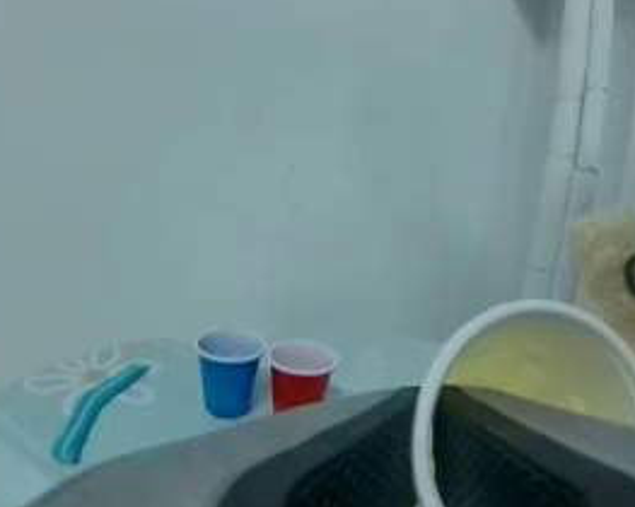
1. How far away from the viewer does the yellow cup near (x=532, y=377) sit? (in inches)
I'd say 4.5 in.
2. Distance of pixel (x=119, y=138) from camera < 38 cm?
nope
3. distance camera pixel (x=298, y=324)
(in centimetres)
Close to 82.7 cm.
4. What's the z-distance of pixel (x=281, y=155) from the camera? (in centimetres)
Roughly 75.0 cm from the viewpoint.
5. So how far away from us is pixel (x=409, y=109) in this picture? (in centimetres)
It's roughly 79.7 cm from the lens.
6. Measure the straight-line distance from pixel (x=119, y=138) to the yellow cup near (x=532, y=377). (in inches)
Close to 29.9 in.
